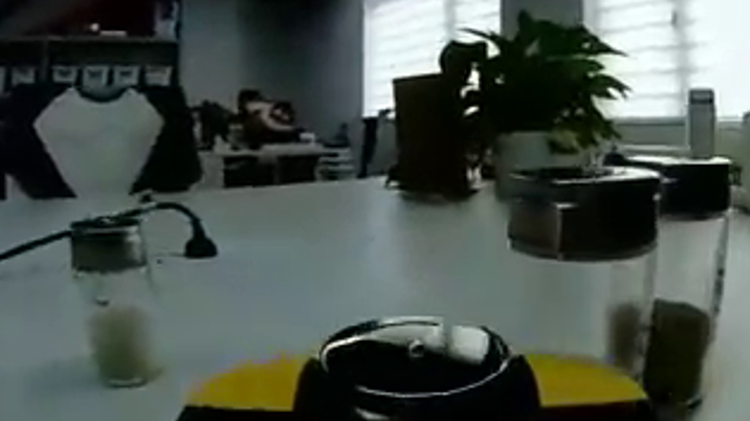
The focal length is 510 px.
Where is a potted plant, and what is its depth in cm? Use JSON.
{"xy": [534, 84], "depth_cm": 91.5}
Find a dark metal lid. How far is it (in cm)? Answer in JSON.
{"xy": [572, 215], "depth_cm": 15.3}
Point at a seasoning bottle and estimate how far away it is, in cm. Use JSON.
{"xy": [110, 269], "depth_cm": 21.7}
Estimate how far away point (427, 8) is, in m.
3.87
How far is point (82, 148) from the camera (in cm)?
93.2
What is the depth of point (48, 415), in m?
0.17
